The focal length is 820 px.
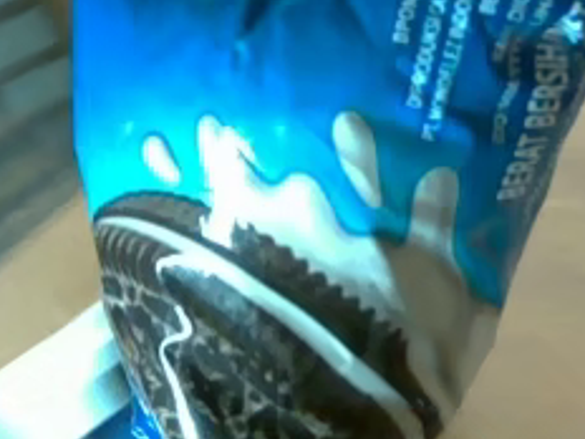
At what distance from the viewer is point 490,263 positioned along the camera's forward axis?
77mm

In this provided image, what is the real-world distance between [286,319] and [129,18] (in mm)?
31

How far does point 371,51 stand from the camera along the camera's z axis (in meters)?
0.07

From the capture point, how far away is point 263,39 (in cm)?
7.1

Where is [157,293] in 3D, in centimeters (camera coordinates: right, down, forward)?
(-1.2, 0.7, 7.6)

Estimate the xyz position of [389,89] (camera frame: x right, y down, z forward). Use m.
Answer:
(0.008, -0.011, 0.070)

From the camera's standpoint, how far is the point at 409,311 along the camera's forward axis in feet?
0.24

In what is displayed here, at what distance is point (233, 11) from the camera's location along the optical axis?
72 millimetres

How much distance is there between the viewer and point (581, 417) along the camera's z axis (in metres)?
0.25

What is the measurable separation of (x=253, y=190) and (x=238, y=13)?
0.02m

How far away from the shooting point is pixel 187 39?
73 millimetres

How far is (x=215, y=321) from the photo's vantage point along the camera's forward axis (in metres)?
0.07

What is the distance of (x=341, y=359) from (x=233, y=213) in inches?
0.64

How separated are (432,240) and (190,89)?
2.6 centimetres

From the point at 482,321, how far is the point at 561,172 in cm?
11.2

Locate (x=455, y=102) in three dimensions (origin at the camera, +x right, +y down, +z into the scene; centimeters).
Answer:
(1.4, -1.0, 7.1)

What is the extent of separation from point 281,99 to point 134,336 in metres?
0.03

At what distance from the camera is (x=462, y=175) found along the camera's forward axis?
72mm
